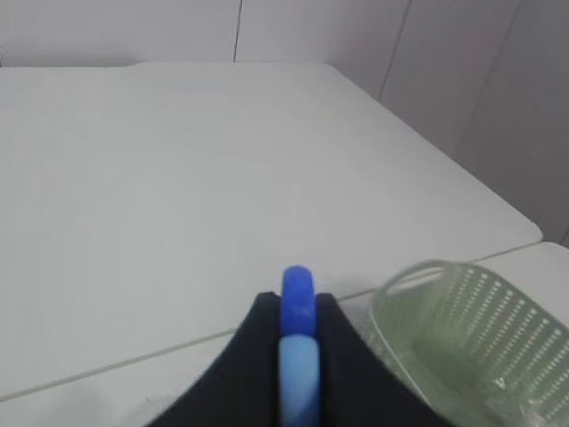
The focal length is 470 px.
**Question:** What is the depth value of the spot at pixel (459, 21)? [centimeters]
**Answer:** About 111.7 cm.

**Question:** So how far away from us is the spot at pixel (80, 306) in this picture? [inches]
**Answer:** The depth is 16.5 in.

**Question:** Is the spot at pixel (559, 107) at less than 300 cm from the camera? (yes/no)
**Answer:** Yes.

